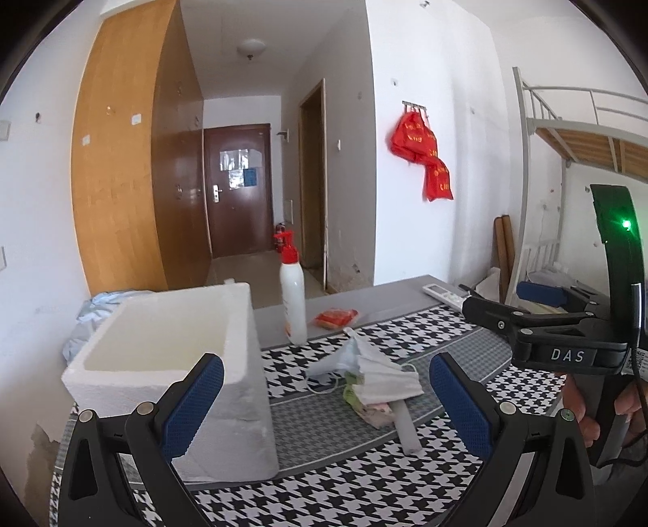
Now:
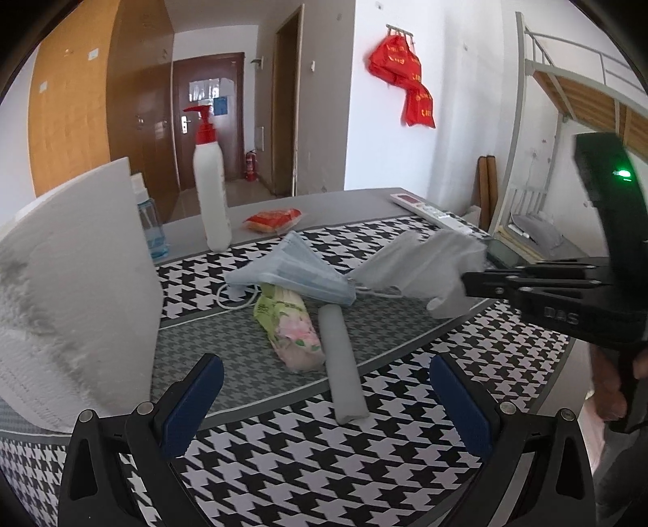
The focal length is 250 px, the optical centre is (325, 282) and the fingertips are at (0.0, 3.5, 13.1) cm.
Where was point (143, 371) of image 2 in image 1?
[266, 434]
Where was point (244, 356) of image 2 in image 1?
[340, 421]
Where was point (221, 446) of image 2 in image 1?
[334, 475]
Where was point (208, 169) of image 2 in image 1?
[295, 286]
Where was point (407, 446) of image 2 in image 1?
[445, 464]
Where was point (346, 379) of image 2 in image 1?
[407, 429]
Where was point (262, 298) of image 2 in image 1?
[348, 385]
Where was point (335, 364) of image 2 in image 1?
[399, 422]
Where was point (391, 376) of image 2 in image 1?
[433, 426]
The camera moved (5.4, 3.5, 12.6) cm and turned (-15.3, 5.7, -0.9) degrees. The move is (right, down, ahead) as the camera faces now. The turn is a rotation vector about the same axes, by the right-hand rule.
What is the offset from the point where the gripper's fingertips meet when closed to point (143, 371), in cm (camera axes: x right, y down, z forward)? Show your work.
Match in image 1: (266, 434)
Lens distortion: too large to triangulate
Estimated depth: about 14.8 cm
Right of the camera: about -14.3 cm
Down from the camera: about 7.0 cm
From the fingertips = (right, down, depth) - fingertips = (-14.3, 7.0, 14.8) - (0.0, 3.5, 13.1) = (-14.3, 3.5, 1.7) cm
Would the fingertips close on that exact spot? no
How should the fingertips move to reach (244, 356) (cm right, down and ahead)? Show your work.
Match in image 1: (340, 421)
Lens distortion: too large to triangulate
Estimated depth: about 19.3 cm
Right of the camera: about -6.7 cm
Down from the camera: about 6.1 cm
From the fingertips = (right, down, depth) - fingertips = (-6.7, 6.1, 19.3) - (0.0, 3.5, 13.1) = (-6.7, 2.6, 6.2) cm
Would the fingertips close on that exact spot? no
